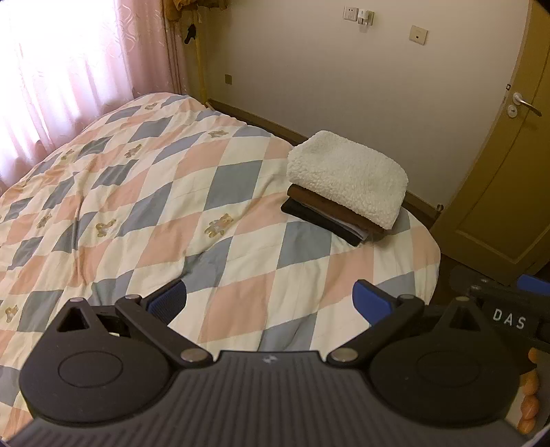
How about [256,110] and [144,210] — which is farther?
[256,110]

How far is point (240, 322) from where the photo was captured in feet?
1.620

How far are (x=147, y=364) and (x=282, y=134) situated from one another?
2066mm

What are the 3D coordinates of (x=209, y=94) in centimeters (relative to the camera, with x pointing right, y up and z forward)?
(-59.4, 121.0, 223.5)

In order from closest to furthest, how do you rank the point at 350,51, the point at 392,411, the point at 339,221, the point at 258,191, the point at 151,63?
the point at 392,411
the point at 339,221
the point at 258,191
the point at 350,51
the point at 151,63

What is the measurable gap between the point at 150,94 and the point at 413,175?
1676mm

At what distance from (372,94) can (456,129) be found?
21.30 inches

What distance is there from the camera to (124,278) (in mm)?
547

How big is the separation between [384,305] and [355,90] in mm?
1588

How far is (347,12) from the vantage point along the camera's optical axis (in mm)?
1048

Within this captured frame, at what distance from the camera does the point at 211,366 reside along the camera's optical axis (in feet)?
0.185

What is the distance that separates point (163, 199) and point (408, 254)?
691 millimetres

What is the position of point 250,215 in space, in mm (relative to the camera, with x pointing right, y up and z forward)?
(-52, 11, 687)

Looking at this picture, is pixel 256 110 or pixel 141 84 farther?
pixel 256 110

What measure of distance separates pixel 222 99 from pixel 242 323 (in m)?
2.167

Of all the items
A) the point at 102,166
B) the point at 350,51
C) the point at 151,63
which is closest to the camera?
the point at 102,166

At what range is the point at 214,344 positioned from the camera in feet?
1.484

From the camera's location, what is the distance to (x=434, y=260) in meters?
0.605

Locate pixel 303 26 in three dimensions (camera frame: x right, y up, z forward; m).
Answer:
(0.207, 1.209, 1.264)

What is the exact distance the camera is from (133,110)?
3.519 ft

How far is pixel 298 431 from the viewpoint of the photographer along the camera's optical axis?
0.036 meters

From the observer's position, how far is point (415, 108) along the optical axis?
46.90 inches

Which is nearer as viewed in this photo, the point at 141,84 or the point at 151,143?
the point at 151,143
